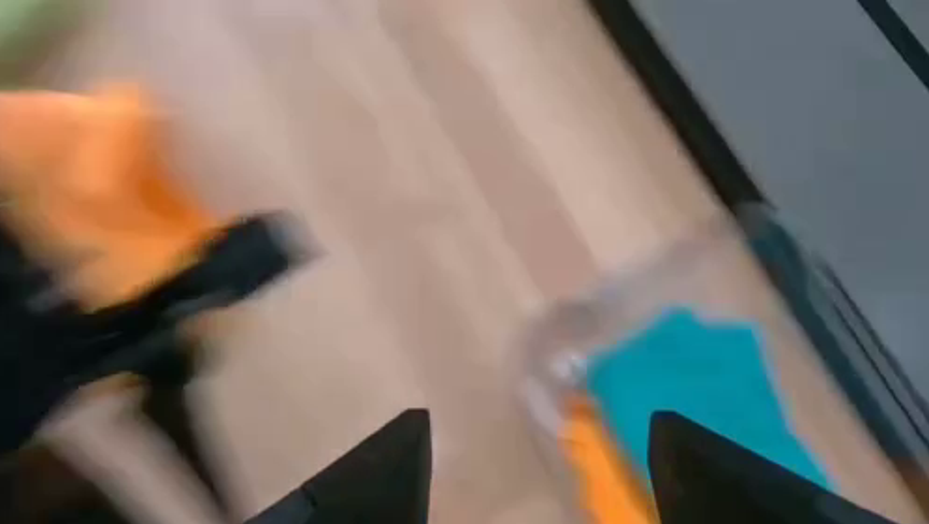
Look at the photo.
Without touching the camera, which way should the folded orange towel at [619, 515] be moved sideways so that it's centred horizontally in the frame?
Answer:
left
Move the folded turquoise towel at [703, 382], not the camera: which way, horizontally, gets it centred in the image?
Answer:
left
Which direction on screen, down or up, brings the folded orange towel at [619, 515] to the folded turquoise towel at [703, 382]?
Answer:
up
